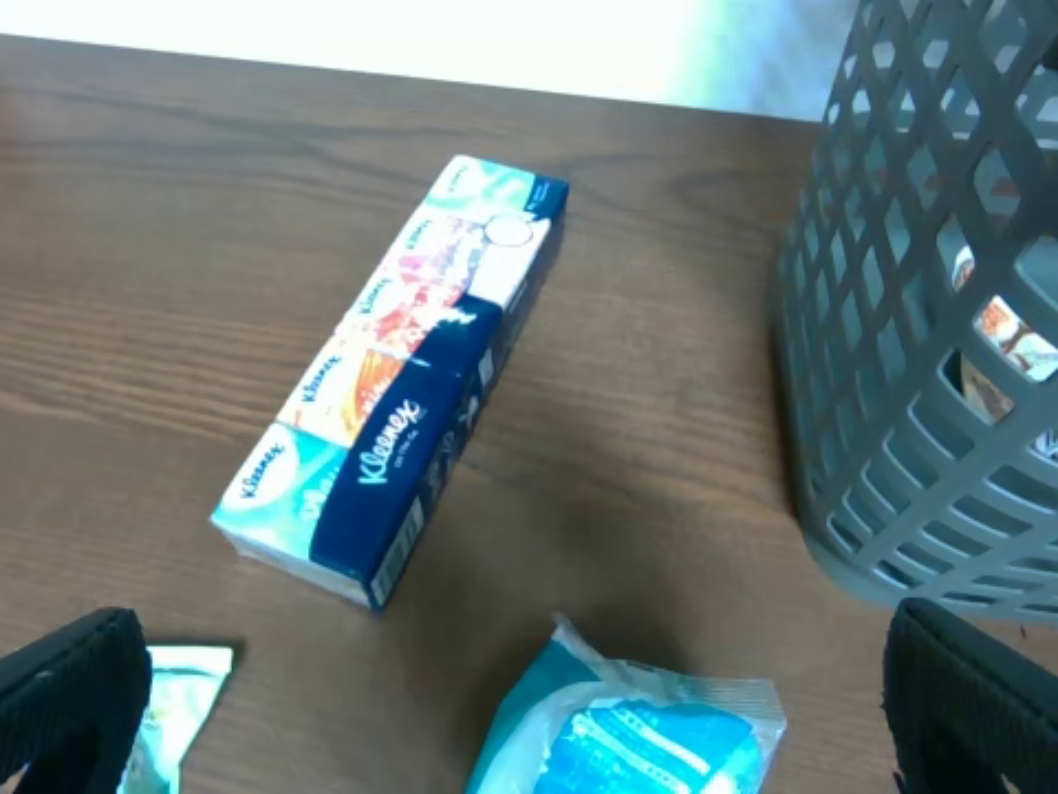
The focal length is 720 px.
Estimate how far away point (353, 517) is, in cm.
30.0
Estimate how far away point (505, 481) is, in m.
0.37
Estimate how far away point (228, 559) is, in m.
0.34
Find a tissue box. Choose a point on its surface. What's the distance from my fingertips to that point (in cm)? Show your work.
Where the fingertips would meet: at (477, 652), depth ≈ 9.5 cm
Tissue box: at (331, 497), depth ≈ 30.4 cm
Forward = object depth - fingertip depth = 30.4 - 9.5 = 20.9 cm
Right of the fingertips ≈ -6.4 cm
Down from the fingertips ≈ 0.8 cm
Distance = √(forward² + right² + down²) = √(20.9² + (-6.4)² + 0.8²) = 21.9 cm
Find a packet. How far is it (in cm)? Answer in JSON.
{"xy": [609, 726], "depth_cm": 24.3}
